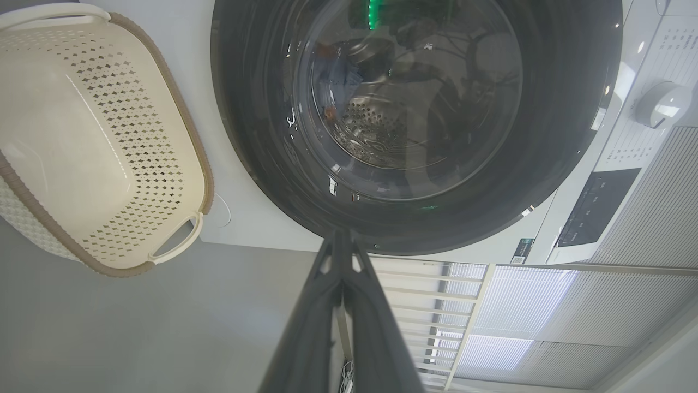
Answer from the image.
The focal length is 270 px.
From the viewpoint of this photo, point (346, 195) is 41.3 cm away.
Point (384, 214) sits 41.3 cm from the camera.
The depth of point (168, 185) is 42.9 cm.
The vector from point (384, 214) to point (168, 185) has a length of 35.4 cm.
